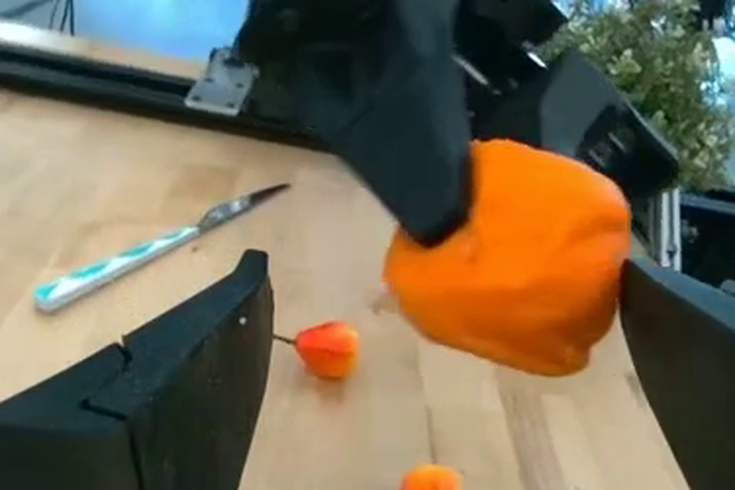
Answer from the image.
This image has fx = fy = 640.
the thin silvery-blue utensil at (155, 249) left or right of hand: left
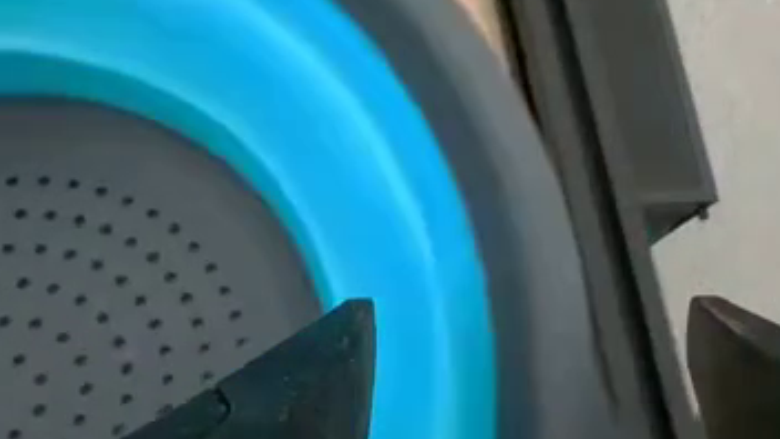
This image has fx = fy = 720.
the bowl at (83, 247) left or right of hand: left
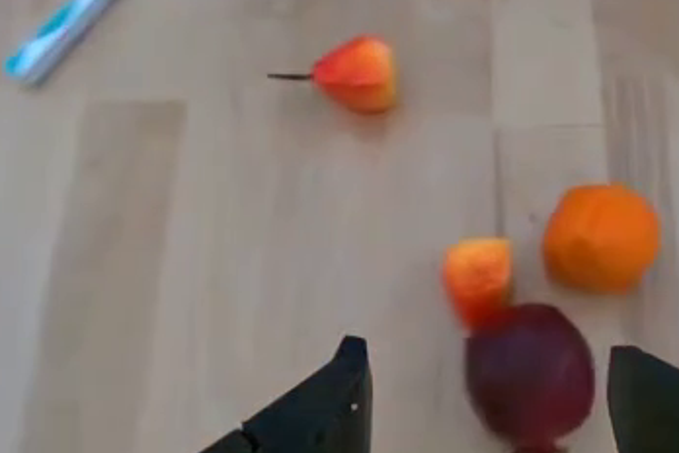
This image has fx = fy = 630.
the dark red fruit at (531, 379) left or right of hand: right
